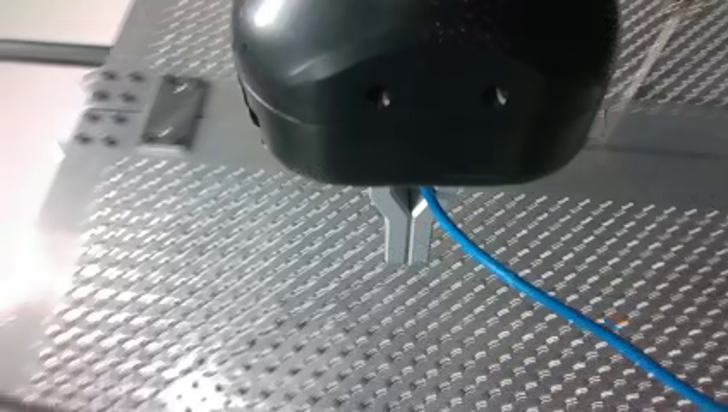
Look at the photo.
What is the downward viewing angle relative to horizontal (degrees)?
60 deg
